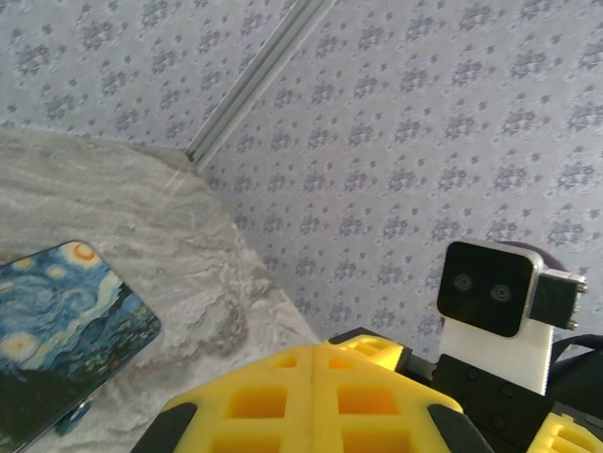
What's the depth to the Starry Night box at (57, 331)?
Approximately 0.301 meters

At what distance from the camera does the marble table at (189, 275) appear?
Approximately 0.562 meters

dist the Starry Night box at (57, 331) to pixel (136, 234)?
Approximately 0.256 meters

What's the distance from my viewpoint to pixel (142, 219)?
Approximately 0.571 meters

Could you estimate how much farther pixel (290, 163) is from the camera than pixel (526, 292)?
Approximately 0.595 meters

